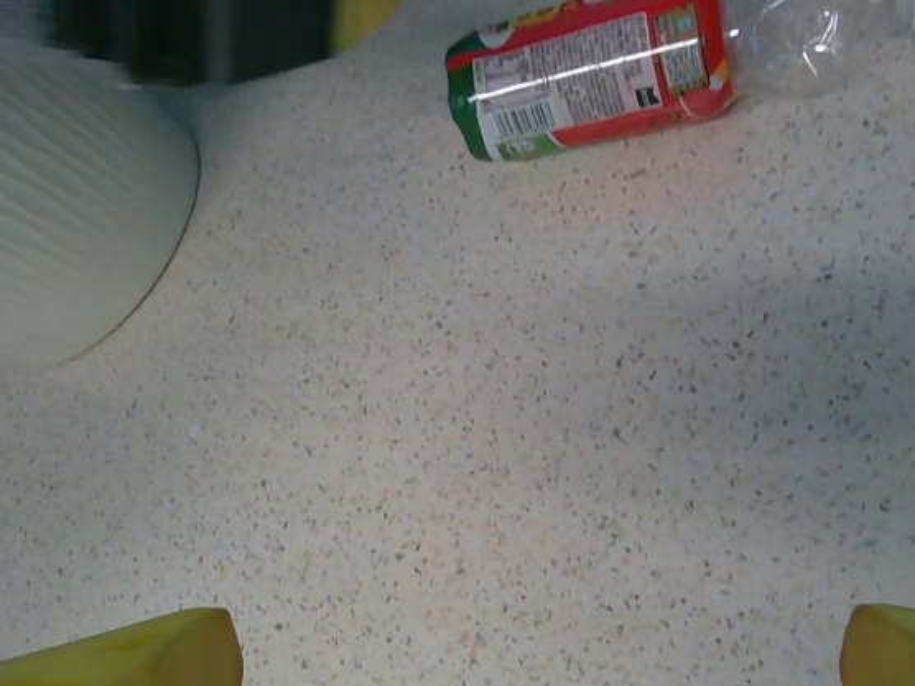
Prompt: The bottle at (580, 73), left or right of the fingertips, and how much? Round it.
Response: 2 cm right

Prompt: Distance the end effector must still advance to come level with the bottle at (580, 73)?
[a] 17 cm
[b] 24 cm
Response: [b] 24 cm

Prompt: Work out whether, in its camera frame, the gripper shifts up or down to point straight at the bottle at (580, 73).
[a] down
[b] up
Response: [b] up

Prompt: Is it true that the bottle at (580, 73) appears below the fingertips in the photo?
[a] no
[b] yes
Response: [a] no

